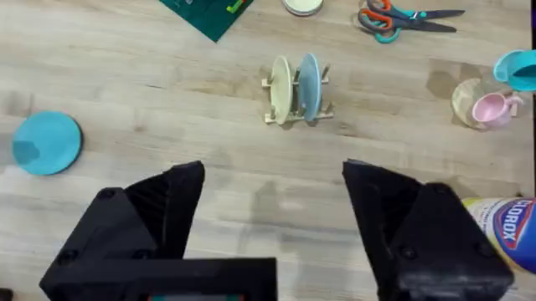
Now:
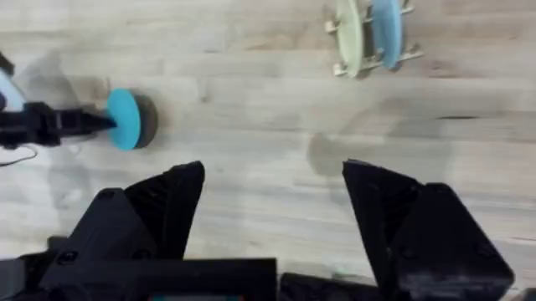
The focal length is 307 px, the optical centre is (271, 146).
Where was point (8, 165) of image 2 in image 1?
out of view
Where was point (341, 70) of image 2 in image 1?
[270, 119]
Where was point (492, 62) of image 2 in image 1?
[381, 129]
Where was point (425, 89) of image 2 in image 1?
[335, 143]
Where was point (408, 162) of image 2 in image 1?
[320, 202]
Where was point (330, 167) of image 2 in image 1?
[255, 204]
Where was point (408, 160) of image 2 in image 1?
[320, 201]
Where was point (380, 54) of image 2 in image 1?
[303, 110]
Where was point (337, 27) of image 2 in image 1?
[270, 84]
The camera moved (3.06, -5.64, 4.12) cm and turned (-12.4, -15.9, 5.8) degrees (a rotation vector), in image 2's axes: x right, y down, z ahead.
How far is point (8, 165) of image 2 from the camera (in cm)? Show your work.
Match in image 1: out of view, so can't triangulate
Depth by eye ≈ 66.2 cm
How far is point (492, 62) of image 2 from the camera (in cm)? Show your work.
Match in image 1: (381, 129)
Lens distortion: small
With the camera's turn undone = (381, 129) rotated by (12.4, 15.9, -5.8) degrees = (492, 33)
Shift in y = 33 − 62 = -29 px
Pixels from centre = 33 − 146 = -113 px
Depth = (focal length × move down − pixels from centre × move ahead) ÷ shift = (307 × (-5.64) − (-113) × 4.12) ÷ (-29) = (-1731.48 − (-465.56)) ÷ (-29) = -1265.92 ÷ (-29) = 43.7 cm
